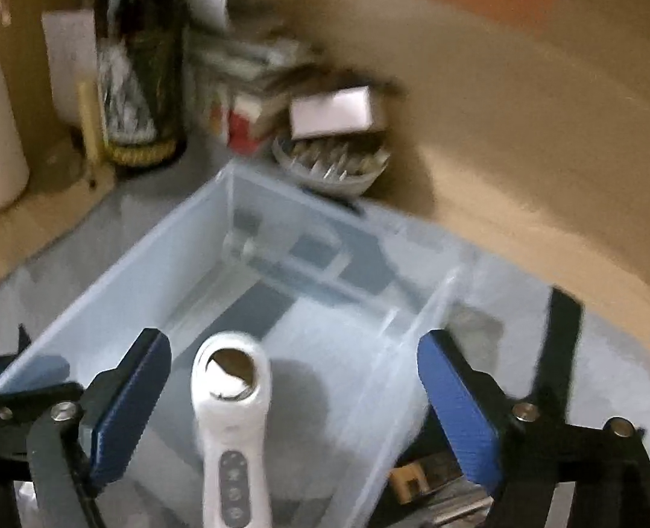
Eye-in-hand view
How far away from the viewer does the spot at (283,82) sit?
294 millimeters
Compare the spot at (251,413) with the spot at (186,217): which one is closer to the camera?
The spot at (251,413)
How far is the spot at (56,384) from where the picture was taken?
149 millimeters
What's the depth to the spot at (517,387)?
247 millimeters
I need to know: is the spot at (129,162) nearer the camera than the spot at (251,527) is? Reply YES or NO.
NO
Could you tell me how far apart the spot at (517,387) and the spot at (251,527) really are?
210 millimeters
